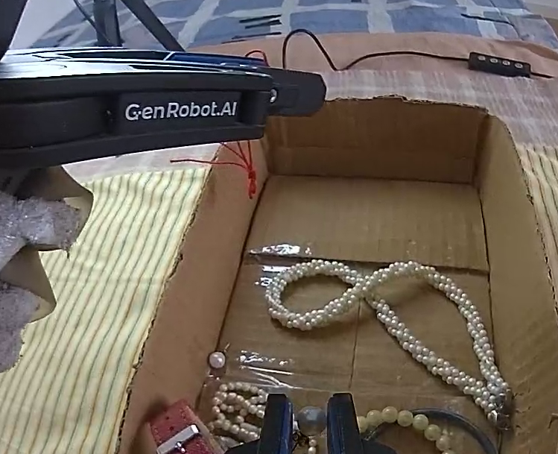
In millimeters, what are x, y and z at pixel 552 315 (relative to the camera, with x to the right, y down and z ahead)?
(116, 35, 168)

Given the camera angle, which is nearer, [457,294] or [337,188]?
[457,294]

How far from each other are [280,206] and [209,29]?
458mm

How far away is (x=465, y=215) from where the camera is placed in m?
0.282

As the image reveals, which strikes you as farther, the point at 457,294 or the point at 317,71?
the point at 317,71

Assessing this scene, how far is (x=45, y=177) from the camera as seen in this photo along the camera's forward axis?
0.127m

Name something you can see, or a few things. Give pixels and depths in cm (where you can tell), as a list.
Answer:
- red watch strap (185,443): 15.5 cm
- pale bead bracelet (430,435)
- striped cloth (27,367): 26.2 cm
- long pearl necklace (393,309)
- pearl bracelet (244,405)

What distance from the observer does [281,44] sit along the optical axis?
1.716ft

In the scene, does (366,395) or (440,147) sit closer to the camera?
(366,395)

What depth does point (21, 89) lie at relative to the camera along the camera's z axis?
0.078m

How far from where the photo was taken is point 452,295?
0.241 meters

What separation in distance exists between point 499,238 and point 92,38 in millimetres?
784

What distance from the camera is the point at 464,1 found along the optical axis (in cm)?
64.4

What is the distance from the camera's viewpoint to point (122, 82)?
9.1cm

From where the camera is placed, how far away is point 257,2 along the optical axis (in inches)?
28.21

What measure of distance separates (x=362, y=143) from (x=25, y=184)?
23.1 centimetres

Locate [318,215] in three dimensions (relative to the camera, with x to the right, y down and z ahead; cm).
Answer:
(2.6, -0.7, 30.2)

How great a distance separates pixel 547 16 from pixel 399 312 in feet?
5.393
